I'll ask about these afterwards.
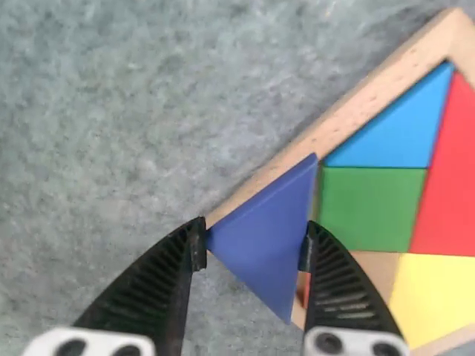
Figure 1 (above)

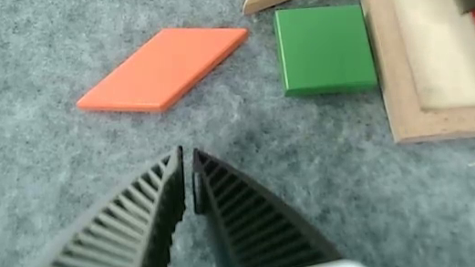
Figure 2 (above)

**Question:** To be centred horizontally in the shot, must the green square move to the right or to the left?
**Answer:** left

